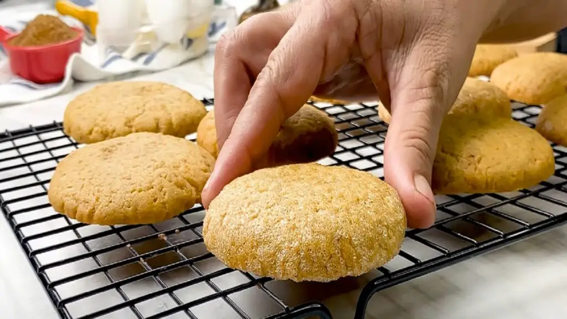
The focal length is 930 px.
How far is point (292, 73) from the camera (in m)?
0.401
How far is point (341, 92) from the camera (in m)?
0.472
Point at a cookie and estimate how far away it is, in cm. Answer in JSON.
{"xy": [305, 222], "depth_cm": 33.3}
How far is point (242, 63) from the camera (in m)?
0.439
